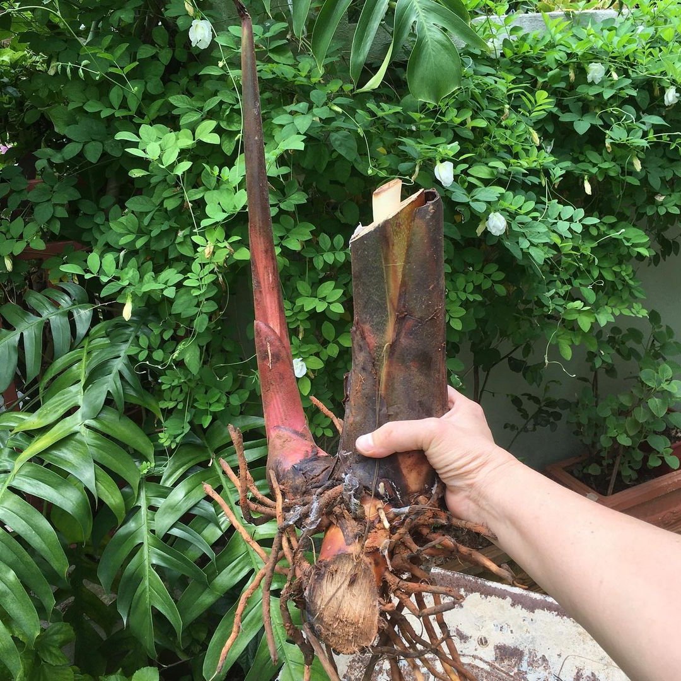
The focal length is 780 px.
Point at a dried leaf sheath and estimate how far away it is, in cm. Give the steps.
Position in the image: (396, 338)
Opposite edges: (388, 496), (396, 183)
Size in the image = √((396 − 388)² + (496 − 183)²) = 313 px
Physical size ≈ 24.4 cm
Depth = focal length × physical size ÷ size in the image = 780 × 24.4 ÷ 313 = 60.8 cm
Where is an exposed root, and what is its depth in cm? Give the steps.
Position in the image: (239, 617)
Opposite edges: (213, 677), (263, 567)
Size in the image = √((263 − 213)² + (677 − 567)²) = 121 px
Physical size ≈ 9.3 cm
Depth = focal length × physical size ÷ size in the image = 780 × 9.3 ÷ 121 = 60.0 cm
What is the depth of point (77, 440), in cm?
82.3
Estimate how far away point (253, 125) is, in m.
0.629
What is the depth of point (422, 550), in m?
0.598
